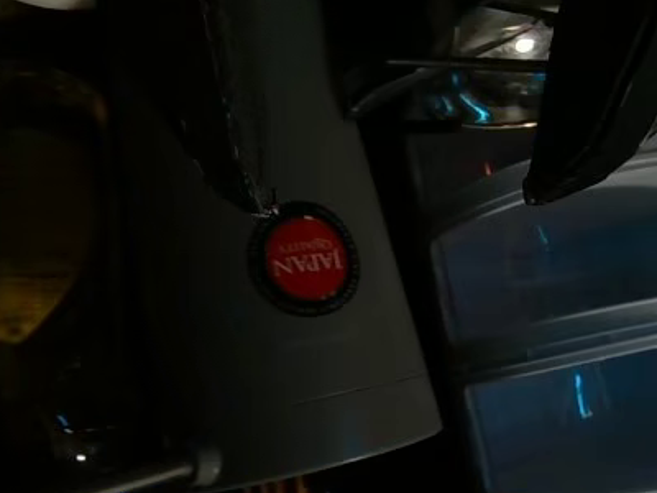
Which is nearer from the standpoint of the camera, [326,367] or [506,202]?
[326,367]

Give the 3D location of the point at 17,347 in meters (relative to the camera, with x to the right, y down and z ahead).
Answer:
(-0.163, 0.053, 0.340)

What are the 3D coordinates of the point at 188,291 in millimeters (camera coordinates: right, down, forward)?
(-54, 18, 253)

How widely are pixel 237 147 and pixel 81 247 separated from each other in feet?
1.003

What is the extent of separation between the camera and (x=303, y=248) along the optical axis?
0.258 metres

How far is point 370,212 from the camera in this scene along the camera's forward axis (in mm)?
288

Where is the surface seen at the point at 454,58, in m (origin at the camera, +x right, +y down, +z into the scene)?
(0.055, -0.082, 0.289)

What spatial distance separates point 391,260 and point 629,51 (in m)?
0.220

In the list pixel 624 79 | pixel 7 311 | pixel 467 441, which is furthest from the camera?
pixel 467 441

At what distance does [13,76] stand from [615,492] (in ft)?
1.353

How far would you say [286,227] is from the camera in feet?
0.848

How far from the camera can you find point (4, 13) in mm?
333

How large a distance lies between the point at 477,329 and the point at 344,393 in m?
0.208

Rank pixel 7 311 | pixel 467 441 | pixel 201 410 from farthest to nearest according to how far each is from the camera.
pixel 467 441, pixel 7 311, pixel 201 410

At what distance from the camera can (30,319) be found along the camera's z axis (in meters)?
0.347

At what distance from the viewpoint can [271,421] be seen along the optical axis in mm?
238

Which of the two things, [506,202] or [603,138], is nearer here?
[603,138]

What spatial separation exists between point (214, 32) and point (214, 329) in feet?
0.600

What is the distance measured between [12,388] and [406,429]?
0.207 m

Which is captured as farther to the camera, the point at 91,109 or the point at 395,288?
the point at 91,109

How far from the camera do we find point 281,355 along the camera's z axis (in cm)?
24.4

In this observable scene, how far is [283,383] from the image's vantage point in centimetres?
24.1

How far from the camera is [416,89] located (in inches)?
12.51
